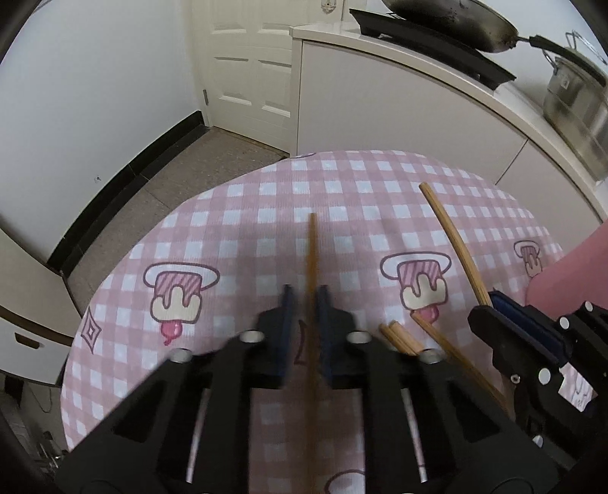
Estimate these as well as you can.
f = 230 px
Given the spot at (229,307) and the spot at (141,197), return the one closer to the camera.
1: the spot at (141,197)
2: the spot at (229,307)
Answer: 2
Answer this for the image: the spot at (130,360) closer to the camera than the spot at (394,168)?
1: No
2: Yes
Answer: 2
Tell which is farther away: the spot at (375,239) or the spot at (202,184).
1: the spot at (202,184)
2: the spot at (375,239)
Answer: 1
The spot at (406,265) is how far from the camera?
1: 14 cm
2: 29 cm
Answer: 1
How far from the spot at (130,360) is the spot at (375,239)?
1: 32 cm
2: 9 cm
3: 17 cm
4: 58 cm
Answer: 3
